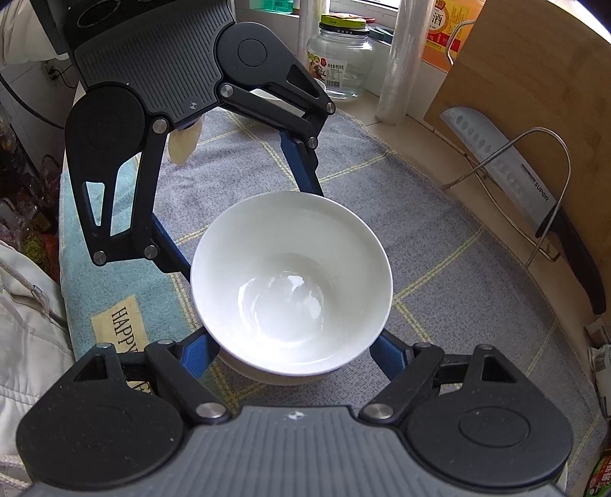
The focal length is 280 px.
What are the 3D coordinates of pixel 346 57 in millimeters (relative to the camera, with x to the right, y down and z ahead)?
(80, -317, 354)

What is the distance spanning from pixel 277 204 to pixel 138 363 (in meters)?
0.115

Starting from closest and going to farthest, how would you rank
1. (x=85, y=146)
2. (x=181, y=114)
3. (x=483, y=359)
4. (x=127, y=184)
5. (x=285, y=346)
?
1. (x=483, y=359)
2. (x=85, y=146)
3. (x=181, y=114)
4. (x=285, y=346)
5. (x=127, y=184)

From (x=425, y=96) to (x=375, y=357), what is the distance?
43.0 cm

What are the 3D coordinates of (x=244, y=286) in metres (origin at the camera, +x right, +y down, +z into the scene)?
(-0.029, 0.014, 0.159)

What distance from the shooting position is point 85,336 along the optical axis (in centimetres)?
20.0

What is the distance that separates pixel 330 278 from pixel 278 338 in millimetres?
47

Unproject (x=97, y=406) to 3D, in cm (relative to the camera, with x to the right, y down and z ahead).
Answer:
(-4.6, 3.3, 4.7)

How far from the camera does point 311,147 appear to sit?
0.540 feet

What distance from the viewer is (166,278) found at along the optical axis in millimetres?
237

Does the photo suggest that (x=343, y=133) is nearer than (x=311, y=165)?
No

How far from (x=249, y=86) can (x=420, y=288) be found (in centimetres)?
21.2

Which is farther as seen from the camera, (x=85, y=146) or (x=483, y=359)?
(x=85, y=146)

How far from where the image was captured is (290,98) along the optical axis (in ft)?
0.490

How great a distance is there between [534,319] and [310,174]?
0.279 metres

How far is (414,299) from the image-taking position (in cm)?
23.5

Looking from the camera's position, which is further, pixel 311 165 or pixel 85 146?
pixel 311 165

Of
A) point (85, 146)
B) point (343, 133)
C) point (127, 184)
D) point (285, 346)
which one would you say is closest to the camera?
point (85, 146)

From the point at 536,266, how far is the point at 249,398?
0.350m

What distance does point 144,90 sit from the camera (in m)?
0.102

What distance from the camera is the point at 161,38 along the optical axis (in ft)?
0.308

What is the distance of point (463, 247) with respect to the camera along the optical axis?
26.6 centimetres

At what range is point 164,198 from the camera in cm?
28.3
